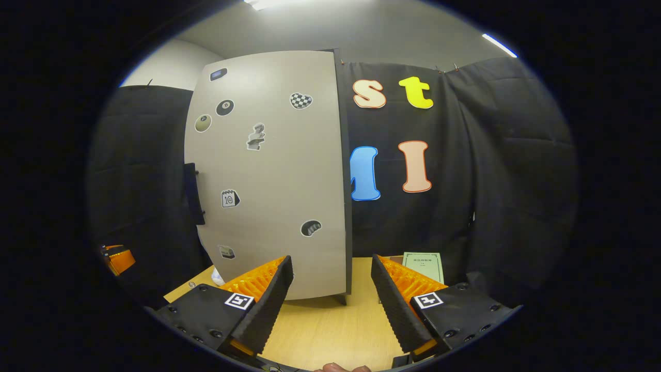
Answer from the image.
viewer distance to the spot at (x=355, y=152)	0.747 m
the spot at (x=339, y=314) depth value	0.390 m
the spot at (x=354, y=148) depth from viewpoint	0.747 m
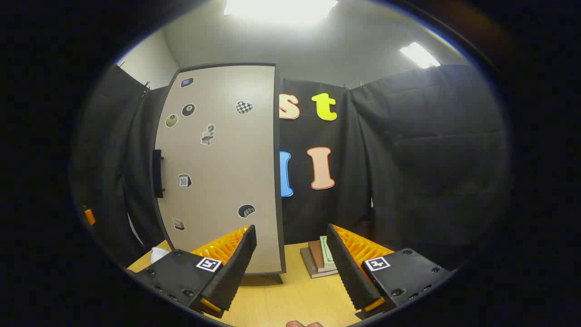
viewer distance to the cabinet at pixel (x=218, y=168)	0.342 m
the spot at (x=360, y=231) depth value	0.727 m
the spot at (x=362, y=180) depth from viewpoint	0.777 m
